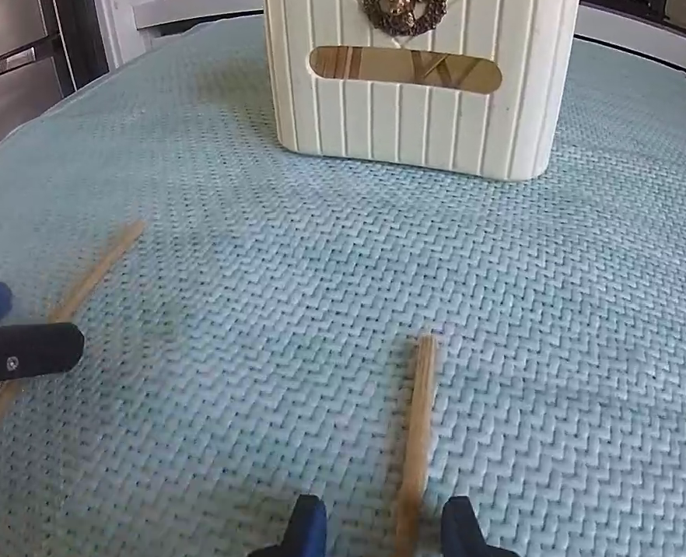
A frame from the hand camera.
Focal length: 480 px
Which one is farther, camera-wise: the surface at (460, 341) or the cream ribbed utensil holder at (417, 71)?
the cream ribbed utensil holder at (417, 71)

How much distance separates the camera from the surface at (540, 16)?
~18.1 cm

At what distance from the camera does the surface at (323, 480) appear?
~12.6 cm

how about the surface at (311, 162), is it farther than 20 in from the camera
no

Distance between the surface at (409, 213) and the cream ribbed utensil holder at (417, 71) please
~7.3 cm

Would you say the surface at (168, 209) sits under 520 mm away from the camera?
yes

